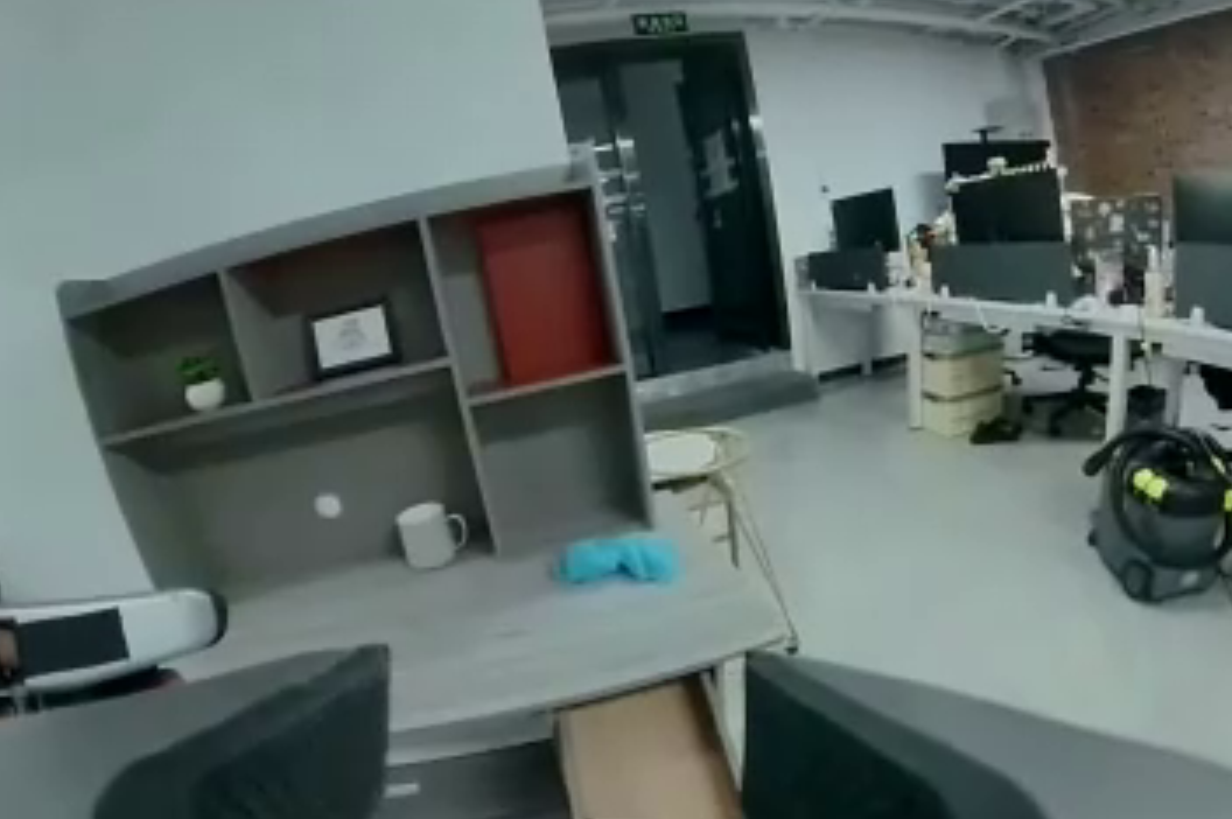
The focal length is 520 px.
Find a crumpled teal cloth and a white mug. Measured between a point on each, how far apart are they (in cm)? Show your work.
Crumpled teal cloth: at (617, 561), depth ≈ 73.9 cm
White mug: at (435, 530), depth ≈ 86.8 cm
Difference across the image ≈ 29.3 cm
Depth difference = 86.8 − 73.9 = 12.9 cm
Distance = √(difference across the image² + depth difference²) = √(29.3² + 12.9²) = 32.0 cm
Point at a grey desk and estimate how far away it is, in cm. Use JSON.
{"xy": [474, 642], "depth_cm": 65.6}
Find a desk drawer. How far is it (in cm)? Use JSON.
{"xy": [649, 775], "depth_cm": 57.1}
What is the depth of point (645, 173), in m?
4.00
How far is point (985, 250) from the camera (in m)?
1.90
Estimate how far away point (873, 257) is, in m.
2.79
